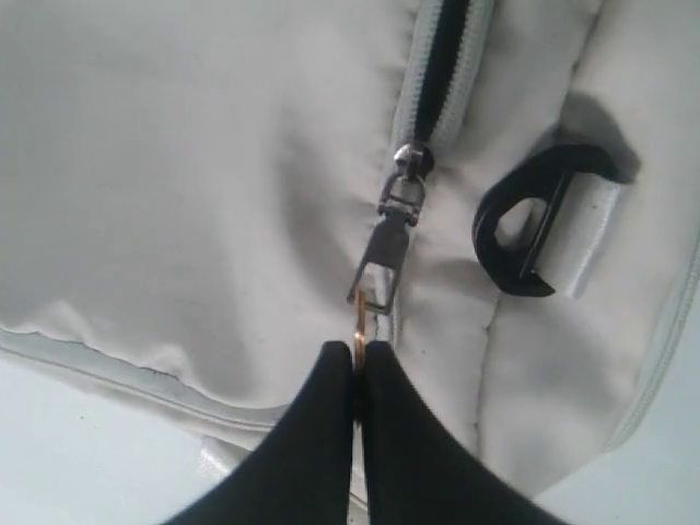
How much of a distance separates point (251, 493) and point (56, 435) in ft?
1.385

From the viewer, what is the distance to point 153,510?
0.396m

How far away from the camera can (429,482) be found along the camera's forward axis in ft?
0.221

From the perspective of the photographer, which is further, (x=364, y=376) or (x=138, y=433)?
(x=138, y=433)

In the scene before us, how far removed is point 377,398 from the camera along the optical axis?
9.0 centimetres

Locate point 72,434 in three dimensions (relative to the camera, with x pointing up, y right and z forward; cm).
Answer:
(-14.7, -20.6, 40.7)

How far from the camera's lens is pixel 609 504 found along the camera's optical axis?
30.8 cm

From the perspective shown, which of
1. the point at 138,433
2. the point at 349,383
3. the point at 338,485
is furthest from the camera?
the point at 138,433

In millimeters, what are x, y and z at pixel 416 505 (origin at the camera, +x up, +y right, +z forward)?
(-31, 8, 62)

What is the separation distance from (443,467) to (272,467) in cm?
2.2

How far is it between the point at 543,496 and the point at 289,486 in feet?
0.998

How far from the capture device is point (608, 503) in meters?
0.308

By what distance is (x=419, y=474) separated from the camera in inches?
2.73

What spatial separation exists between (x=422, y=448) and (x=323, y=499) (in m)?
0.018

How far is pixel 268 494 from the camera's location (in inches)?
2.54

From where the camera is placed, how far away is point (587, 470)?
310mm

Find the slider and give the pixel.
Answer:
(410, 165)

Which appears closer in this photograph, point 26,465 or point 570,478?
point 570,478
